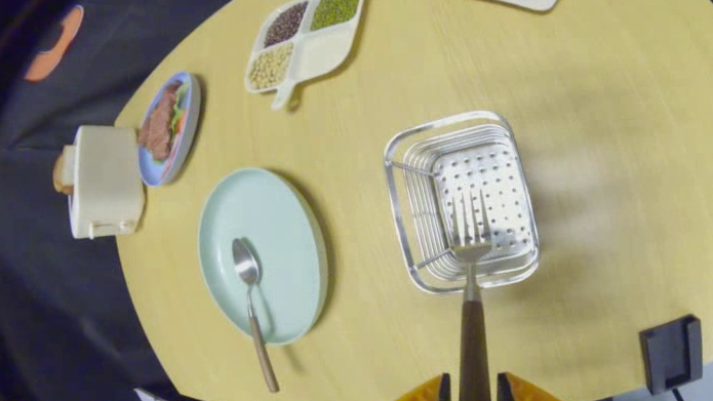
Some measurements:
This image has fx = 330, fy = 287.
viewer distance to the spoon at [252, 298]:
0.376 m
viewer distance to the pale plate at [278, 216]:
0.352 m
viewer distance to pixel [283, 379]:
0.370 m
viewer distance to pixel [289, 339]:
0.326 m
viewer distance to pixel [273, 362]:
0.376 m
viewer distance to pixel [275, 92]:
0.384 m
